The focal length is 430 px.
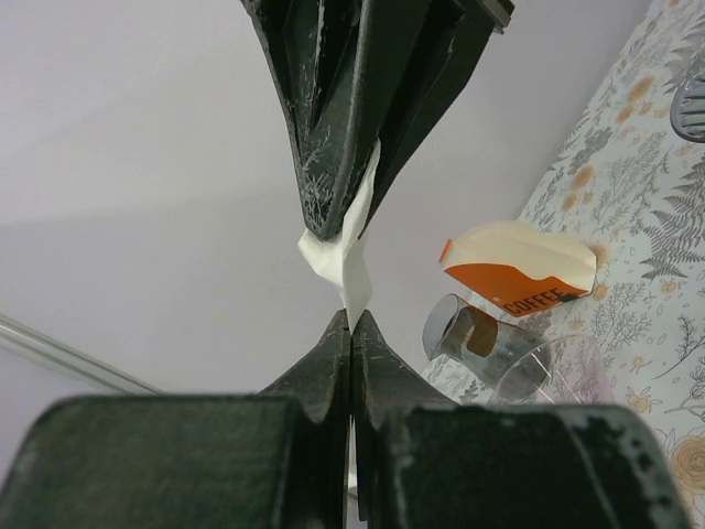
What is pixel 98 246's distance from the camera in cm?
68.5

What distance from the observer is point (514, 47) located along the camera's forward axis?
71.6 cm

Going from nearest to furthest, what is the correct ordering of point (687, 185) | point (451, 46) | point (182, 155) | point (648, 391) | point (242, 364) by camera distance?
point (451, 46)
point (648, 391)
point (687, 185)
point (182, 155)
point (242, 364)

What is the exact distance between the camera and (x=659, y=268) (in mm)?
426

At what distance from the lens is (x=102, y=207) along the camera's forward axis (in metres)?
0.677

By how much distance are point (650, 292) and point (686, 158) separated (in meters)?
0.169

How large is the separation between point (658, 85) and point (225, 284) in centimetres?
70.3

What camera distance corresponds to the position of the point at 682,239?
0.419m

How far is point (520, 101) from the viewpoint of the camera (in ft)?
2.398

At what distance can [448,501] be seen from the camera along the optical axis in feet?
0.095

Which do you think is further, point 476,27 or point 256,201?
point 256,201

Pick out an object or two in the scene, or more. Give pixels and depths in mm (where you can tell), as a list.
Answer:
- white coffee filter (348, 252): 138 mm
- clear cup (475, 335)
- coffee packet (517, 270): 510 mm

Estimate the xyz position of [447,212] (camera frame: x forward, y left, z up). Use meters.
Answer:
(0.748, -0.153, 0.093)

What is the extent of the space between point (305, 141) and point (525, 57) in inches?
28.52

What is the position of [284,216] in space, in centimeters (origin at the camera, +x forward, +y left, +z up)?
(71.3, 12.3, 8.1)

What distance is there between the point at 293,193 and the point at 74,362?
0.445 meters

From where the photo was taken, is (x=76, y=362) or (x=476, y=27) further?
(x=76, y=362)

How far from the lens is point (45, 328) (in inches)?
27.38
